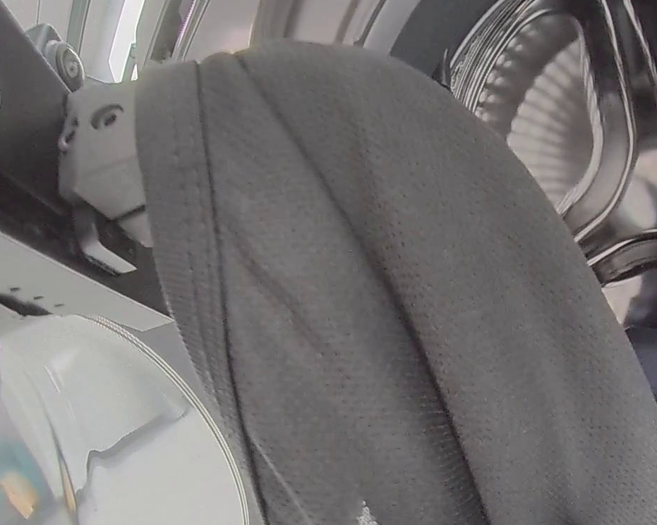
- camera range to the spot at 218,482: 21.6 centimetres
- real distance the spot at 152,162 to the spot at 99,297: 3.9 centimetres
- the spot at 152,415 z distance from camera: 21.9 centimetres
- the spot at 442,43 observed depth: 16.8 centimetres
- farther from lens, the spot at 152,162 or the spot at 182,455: the spot at 182,455
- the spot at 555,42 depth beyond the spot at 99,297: 24.2 centimetres
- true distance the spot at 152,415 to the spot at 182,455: 3.3 centimetres
